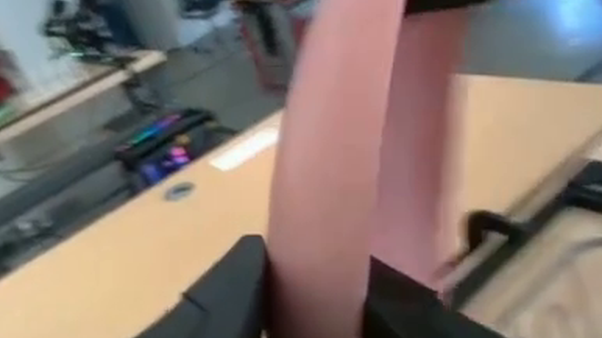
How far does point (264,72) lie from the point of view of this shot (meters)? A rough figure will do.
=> It's about 3.91 meters away.
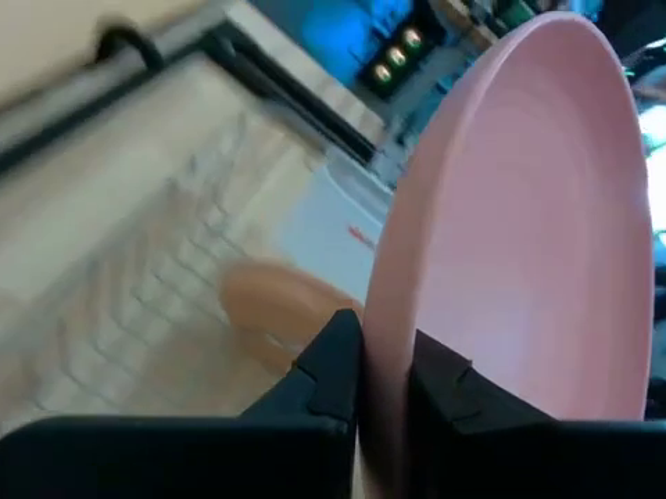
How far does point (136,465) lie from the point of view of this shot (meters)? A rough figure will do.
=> It's about 0.03 meters away.
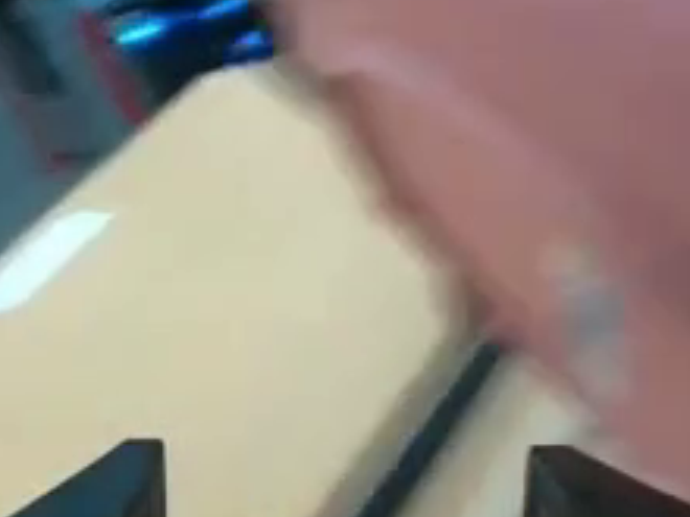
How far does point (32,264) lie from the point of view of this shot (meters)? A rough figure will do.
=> It's about 1.21 meters away.
